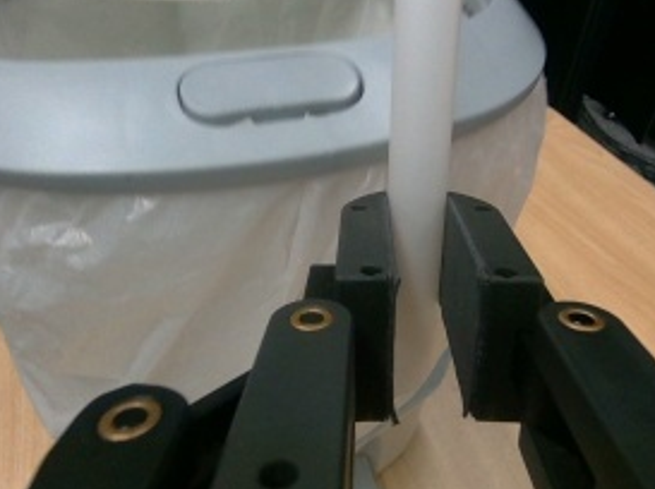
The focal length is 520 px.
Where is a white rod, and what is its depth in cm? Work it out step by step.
Position in the image: (425, 154)
Edge pixels: (389, 160), (447, 162)
Size in pixels = √((447 − 389)² + (162 − 160)²) = 58 px
Actual size ≈ 1.1 cm
Distance = focal length × actual size ÷ size in pixels = 520 × 1.1 ÷ 58 = 9.9 cm
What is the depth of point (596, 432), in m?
0.06
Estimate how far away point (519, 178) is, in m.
0.15
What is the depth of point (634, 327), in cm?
38.4
